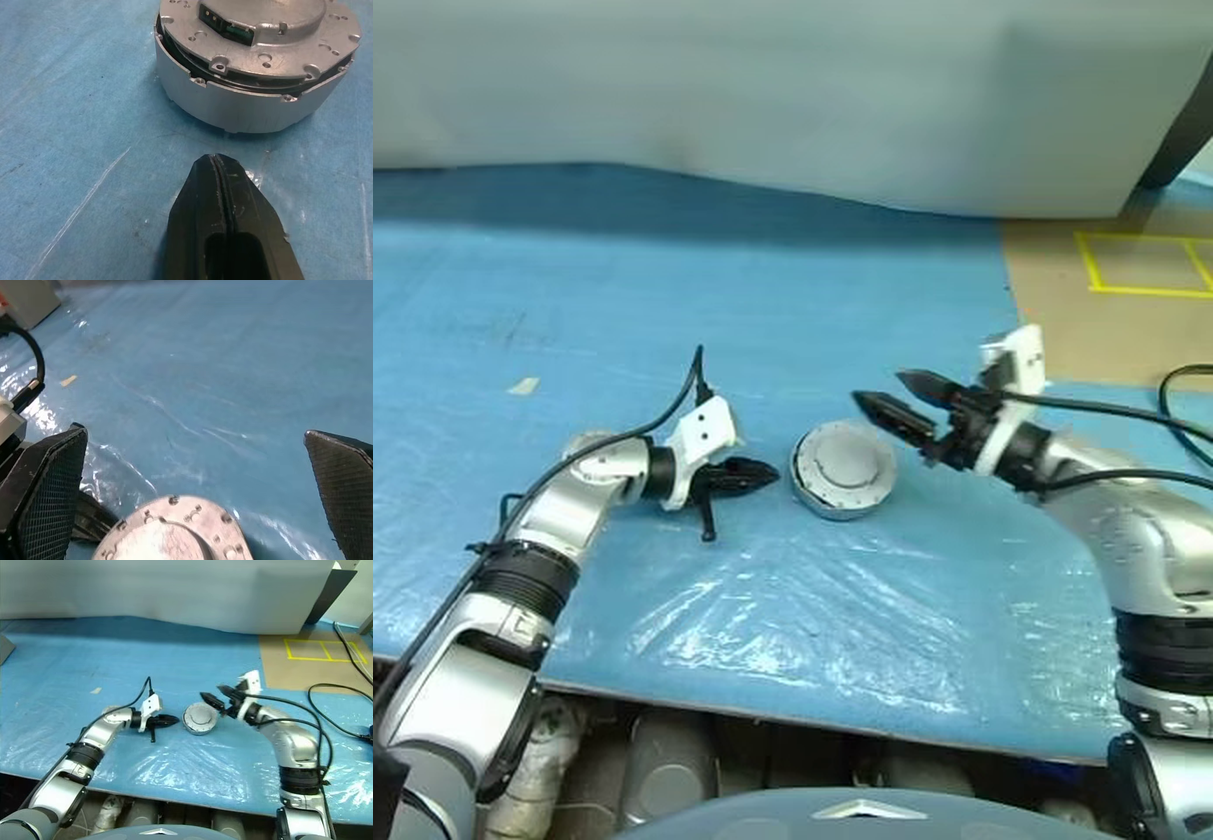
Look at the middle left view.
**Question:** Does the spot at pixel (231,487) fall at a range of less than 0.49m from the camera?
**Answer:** Yes.

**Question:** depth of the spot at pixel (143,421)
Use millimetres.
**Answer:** 295mm.

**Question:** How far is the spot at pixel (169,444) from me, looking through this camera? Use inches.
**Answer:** 10.3in.

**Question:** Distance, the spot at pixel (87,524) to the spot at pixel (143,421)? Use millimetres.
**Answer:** 110mm.

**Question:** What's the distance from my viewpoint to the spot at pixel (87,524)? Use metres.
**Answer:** 0.215m.

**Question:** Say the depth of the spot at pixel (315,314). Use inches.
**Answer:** 11.8in.

